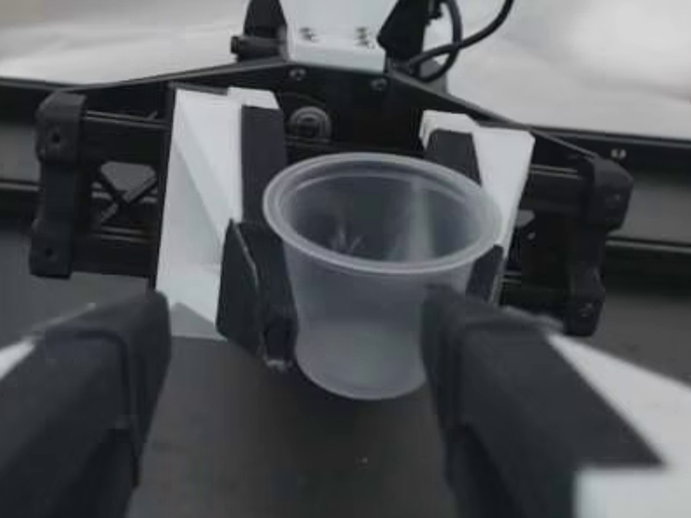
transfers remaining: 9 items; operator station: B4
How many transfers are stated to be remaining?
There are 9 items remaining to be transferred.
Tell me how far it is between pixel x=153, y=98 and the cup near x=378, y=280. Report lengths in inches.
4.9 in
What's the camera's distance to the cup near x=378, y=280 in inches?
8.3 in
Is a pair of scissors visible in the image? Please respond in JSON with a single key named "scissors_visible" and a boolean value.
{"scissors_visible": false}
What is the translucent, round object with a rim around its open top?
A clear plastic cup
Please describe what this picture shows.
A translucent plastic cup is held between the black and white jaws of a robotic gripper above a dark surface, with another pair of blurred gripper fingers in the foreground.
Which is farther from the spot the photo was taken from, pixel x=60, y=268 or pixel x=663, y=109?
pixel x=663, y=109
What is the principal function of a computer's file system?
A file system organises how data is stored on and retrieved from a storage device.
